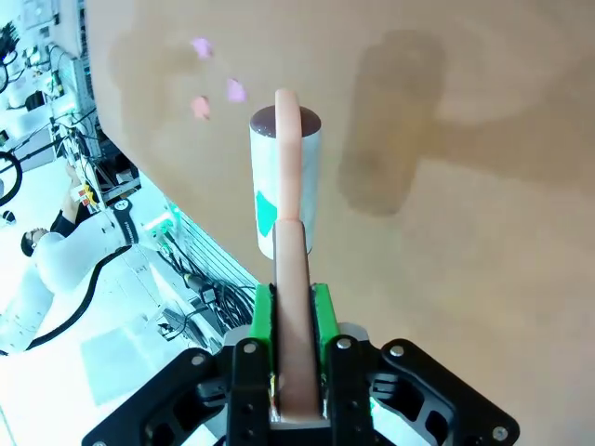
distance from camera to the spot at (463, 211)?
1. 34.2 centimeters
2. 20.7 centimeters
2. 20.7 centimeters
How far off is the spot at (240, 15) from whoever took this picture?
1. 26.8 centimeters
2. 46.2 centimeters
1. 26.8 centimeters
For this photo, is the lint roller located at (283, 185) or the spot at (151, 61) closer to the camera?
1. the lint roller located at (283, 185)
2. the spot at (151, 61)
1. the lint roller located at (283, 185)
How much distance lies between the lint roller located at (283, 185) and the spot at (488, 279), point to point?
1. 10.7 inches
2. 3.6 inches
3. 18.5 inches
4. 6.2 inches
4. 6.2 inches
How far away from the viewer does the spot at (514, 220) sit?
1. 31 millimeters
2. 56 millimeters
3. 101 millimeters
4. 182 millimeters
4. 182 millimeters
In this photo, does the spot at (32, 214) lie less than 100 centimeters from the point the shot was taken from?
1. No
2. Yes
1. No
